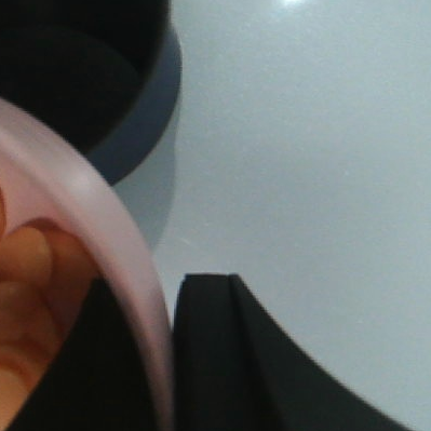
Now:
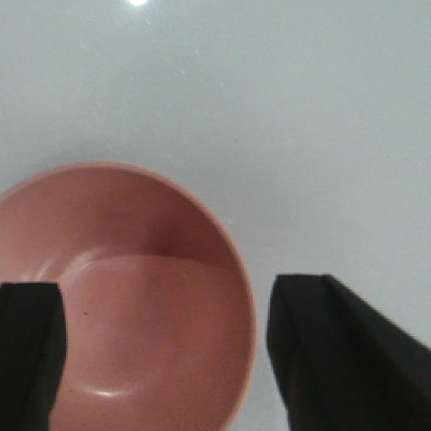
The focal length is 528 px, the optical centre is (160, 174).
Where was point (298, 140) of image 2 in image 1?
out of view
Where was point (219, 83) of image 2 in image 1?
out of view
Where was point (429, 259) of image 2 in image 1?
out of view
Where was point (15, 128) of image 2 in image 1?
[363, 175]
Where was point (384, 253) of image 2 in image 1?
out of view
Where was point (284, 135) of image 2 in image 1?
out of view
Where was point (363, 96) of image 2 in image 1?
out of view
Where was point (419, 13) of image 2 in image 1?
out of view
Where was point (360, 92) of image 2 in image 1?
out of view
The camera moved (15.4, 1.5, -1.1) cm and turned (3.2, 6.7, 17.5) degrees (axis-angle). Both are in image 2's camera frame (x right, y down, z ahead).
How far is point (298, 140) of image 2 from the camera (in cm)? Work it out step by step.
Same point in image 1: out of view, so can't triangulate
Estimated depth ≈ 28.2 cm
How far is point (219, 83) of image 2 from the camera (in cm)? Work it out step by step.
Same point in image 1: out of view, so can't triangulate
Estimated depth ≈ 29.3 cm
